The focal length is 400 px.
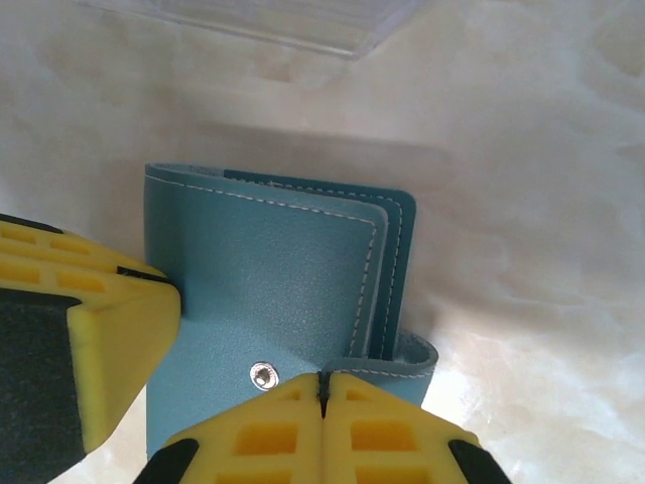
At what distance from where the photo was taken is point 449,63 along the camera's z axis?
0.102m

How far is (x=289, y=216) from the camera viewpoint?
99mm

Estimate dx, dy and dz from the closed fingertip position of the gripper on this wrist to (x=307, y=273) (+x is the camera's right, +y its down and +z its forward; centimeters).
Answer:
(-0.4, -2.8, 0.6)

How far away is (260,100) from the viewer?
11.5cm

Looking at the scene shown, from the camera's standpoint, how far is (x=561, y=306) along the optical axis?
0.358ft

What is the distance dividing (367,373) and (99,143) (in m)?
0.113

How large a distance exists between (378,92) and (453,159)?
0.027 metres

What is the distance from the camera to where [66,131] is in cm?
13.3

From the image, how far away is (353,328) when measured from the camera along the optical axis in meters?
0.099

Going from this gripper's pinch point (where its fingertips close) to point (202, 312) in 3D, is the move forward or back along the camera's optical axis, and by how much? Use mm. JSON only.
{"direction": "forward", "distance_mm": 20}

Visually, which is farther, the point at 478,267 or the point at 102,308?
the point at 478,267

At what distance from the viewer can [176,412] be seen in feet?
0.410

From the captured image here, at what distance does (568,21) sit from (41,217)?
17.5 centimetres

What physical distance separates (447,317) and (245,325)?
59mm

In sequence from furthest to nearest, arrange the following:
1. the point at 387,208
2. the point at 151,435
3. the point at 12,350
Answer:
1. the point at 151,435
2. the point at 387,208
3. the point at 12,350

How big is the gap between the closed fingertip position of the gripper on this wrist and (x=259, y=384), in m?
0.026

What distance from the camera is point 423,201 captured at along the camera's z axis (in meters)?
0.111

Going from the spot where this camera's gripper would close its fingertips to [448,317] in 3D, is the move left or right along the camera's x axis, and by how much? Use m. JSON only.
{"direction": "right", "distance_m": 0.037}

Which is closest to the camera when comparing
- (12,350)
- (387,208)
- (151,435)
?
(12,350)

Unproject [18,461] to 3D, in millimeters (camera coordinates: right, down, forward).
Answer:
(-59, 42, 76)

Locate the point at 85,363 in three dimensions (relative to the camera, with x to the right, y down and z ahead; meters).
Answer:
(-0.047, 0.023, 0.079)

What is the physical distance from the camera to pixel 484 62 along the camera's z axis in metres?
0.100

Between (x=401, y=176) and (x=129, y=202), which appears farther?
(x=129, y=202)

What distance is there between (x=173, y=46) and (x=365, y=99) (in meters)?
0.060

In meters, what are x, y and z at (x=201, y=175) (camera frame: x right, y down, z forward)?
(-0.033, -0.019, 0.106)

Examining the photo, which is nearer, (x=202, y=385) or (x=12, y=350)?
(x=12, y=350)

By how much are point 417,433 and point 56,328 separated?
6.8cm
